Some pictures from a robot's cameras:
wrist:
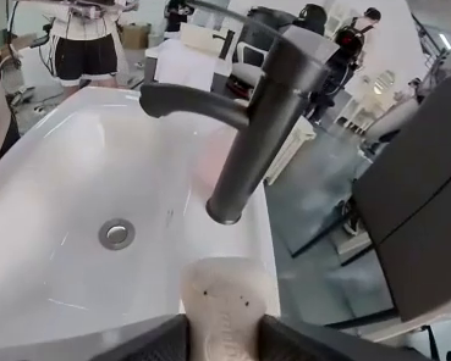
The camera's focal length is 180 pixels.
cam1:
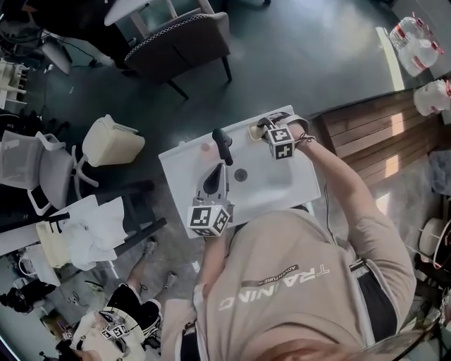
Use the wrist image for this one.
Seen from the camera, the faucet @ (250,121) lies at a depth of fifteen centimetres.
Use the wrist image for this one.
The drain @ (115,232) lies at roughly twenty-seven centimetres from the camera.
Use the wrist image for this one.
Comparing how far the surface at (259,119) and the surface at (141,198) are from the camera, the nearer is the surface at (259,119).
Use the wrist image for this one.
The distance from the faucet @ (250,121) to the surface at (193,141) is twenty-two centimetres.
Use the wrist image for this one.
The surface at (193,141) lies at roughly thirty-five centimetres from the camera.
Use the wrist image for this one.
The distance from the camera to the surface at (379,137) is one hundred one centimetres.
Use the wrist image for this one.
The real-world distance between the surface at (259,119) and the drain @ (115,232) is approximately twenty-seven centimetres.
